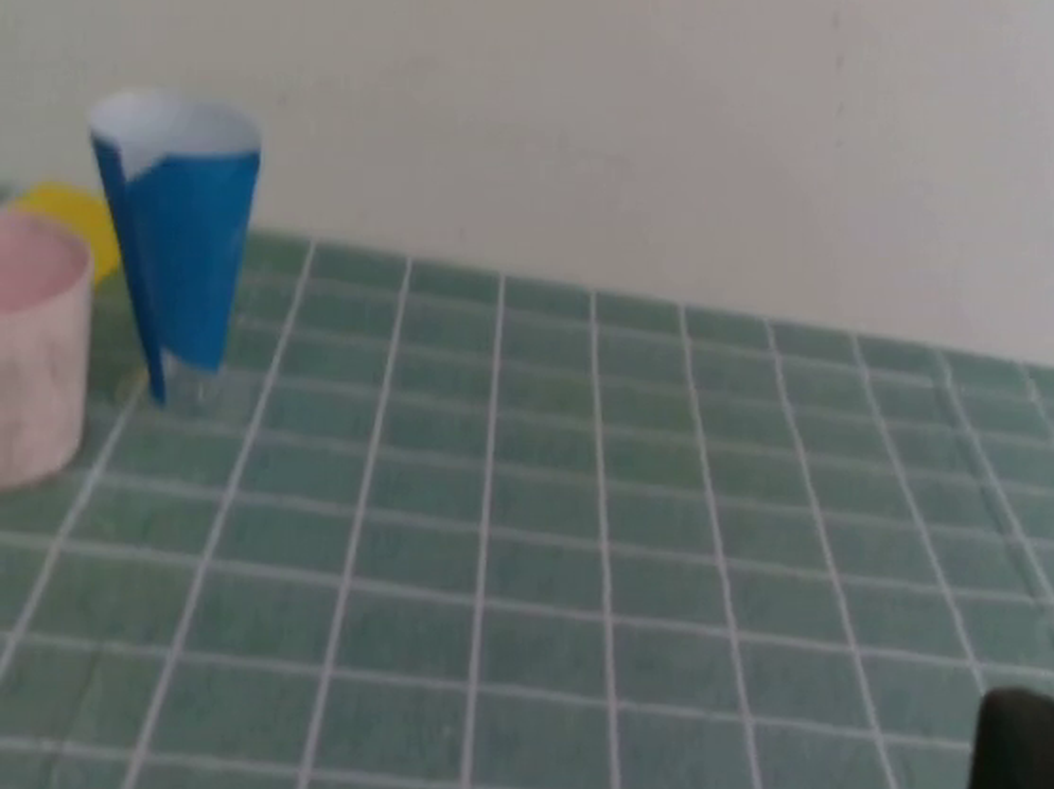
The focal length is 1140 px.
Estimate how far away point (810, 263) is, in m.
0.63
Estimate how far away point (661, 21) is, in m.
0.54
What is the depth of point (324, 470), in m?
0.47
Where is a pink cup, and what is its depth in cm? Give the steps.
Location: (38, 364)
Edge pixels: (46, 218), (46, 475)
Size in the image = 475 - 218 = 257 px
Physical size: about 9.5 cm
Depth = focal length * physical size / size in the image = 1140 * 9.5 / 257 = 42.1 cm
